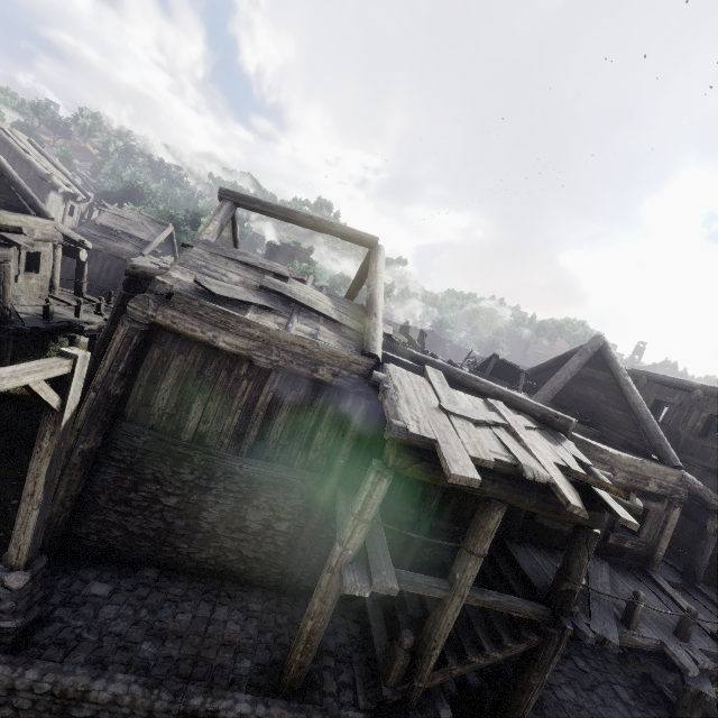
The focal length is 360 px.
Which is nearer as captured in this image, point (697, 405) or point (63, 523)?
point (63, 523)

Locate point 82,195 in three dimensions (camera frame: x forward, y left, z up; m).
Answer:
(30.56, 23.54, 13.90)

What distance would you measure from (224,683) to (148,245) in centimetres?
2913

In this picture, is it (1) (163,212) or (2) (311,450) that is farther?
(1) (163,212)

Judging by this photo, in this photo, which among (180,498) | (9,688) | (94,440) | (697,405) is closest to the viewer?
(9,688)

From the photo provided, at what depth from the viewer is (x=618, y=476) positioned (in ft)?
31.0

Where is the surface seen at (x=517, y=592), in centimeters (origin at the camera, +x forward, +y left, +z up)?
(763, -337, -497)

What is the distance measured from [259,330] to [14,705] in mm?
6802

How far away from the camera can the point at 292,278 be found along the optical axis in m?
8.96

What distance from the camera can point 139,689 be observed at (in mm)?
5621

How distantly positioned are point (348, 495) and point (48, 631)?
5603 mm

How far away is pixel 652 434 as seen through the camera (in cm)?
1060

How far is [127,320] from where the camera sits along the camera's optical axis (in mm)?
6910

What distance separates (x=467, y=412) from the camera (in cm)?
702

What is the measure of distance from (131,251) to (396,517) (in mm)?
27693

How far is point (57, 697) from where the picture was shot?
5359 millimetres

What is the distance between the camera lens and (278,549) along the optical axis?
833 cm

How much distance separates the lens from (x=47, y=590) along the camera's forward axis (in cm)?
672

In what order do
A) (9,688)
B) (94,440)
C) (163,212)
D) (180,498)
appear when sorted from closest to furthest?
(9,688) < (94,440) < (180,498) < (163,212)

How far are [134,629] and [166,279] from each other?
6.62m

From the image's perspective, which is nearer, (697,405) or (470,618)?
(470,618)

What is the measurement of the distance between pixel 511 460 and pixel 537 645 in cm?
414

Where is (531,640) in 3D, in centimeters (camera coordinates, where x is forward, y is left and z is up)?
(701, -336, -549)
